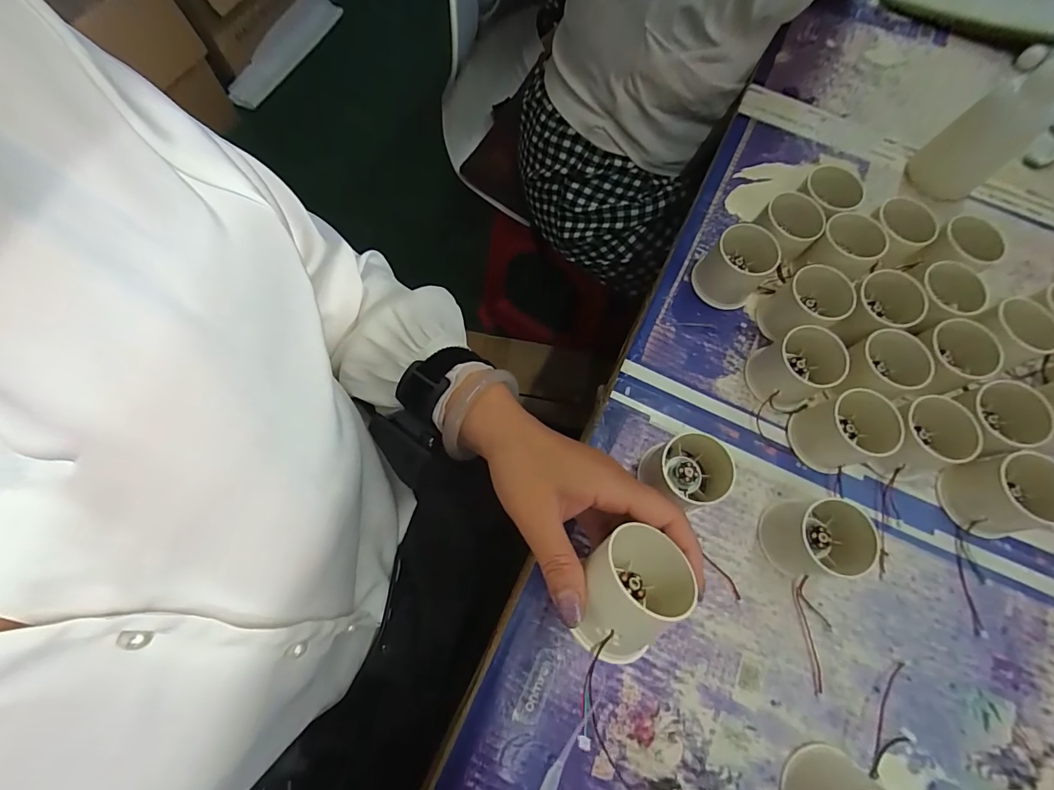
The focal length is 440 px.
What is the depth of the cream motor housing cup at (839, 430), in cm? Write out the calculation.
Edges: (790, 447), (899, 413)
Physical span ≈ 8.7 cm
Apparent span = √((899 − 790)² + (447 − 413)²) = 114 px
Depth = focal length × physical span / apparent span = 440 × 8.7 / 114 = 33.6 cm
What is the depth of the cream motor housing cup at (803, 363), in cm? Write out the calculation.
Edges: (752, 394), (841, 340)
Physical span ≈ 8.3 cm
Apparent span = √((841 − 752)² + (394 − 340)²) = 104 px
Depth = focal length × physical span / apparent span = 440 × 8.3 / 104 = 35.1 cm
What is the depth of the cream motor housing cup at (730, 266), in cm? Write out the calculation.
Edges: (768, 231), (705, 303)
Physical span ≈ 8.3 cm
Apparent span = √((768 − 705)² + (303 − 231)²) = 96 px
Depth = focal length × physical span / apparent span = 440 × 8.3 / 96 = 38.0 cm
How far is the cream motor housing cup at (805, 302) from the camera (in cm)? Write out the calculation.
Edges: (761, 333), (847, 278)
Physical span ≈ 8.6 cm
Apparent span = √((847 − 761)² + (333 − 278)²) = 102 px
Depth = focal length × physical span / apparent span = 440 × 8.6 / 102 = 37.1 cm
